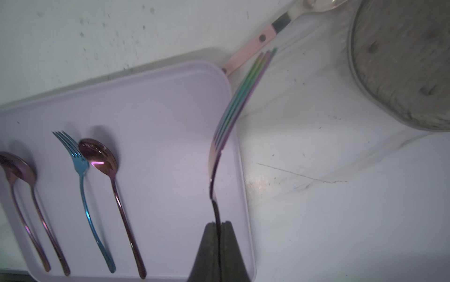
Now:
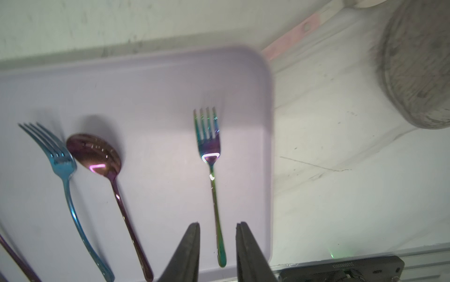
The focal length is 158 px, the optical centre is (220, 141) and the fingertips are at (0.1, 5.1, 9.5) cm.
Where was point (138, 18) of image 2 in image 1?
[130, 51]
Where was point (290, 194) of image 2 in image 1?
[273, 205]
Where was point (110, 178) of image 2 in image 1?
[110, 175]
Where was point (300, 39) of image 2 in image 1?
[259, 49]
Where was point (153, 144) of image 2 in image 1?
[141, 148]
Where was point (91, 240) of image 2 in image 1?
[98, 230]
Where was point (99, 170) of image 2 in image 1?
[101, 168]
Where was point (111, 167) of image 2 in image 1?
[109, 166]
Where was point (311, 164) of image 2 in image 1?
[294, 172]
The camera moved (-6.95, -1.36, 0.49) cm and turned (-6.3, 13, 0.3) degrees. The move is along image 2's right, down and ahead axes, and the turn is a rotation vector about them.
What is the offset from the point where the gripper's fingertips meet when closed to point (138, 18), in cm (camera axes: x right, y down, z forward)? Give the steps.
Same point in image 1: (130, 51)
Lens distortion: small
With the camera's turn undone = (130, 51) rotated by (6.3, -13, -0.3) degrees = (63, 6)
Disparity in x = 63 − 138 = -75 px
Pixels from centre = 63 − 220 = -157 px
Depth = (focal length × move right − pixels from centre × move ahead) ÷ disparity = (158 × (-6.95) − (-157) × 0.49) ÷ (-75) = (-1098.1 − (-76.93)) ÷ (-75) = -1021.17 ÷ (-75) = 13.6 cm
Right of the camera ≈ -7.1 cm
Down from the camera ≈ -9.9 cm
Offset = (right, down, depth) − fingertips = (-7.1, -9.9, 13.6) − (0.1, 5.1, 9.5) = (-7.2, -15.0, 4.1) cm
Is that point where the fingertips would close? no
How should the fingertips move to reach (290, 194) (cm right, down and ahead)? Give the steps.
Same point in image 1: (273, 205)
Lens distortion: small
With the camera's turn undone = (273, 205) rotated by (6.3, -13, -0.3) degrees = (234, 183)
Disparity in x = 234 − 290 = -56 px
Pixels from centre = 234 − 220 = 14 px
Depth = (focal length × move right − pixels from centre × move ahead) ÷ disparity = (158 × (-6.95) − 14 × 0.49) ÷ (-56) = (-1098.1 − 6.86) ÷ (-56) = -1104.96 ÷ (-56) = 19.7 cm
Right of the camera ≈ 8.8 cm
Down from the camera ≈ 6.2 cm
Offset = (right, down, depth) − fingertips = (8.8, 6.2, 19.7) − (0.1, 5.1, 9.5) = (8.7, 1.1, 10.2) cm
Is that point where the fingertips would close? no
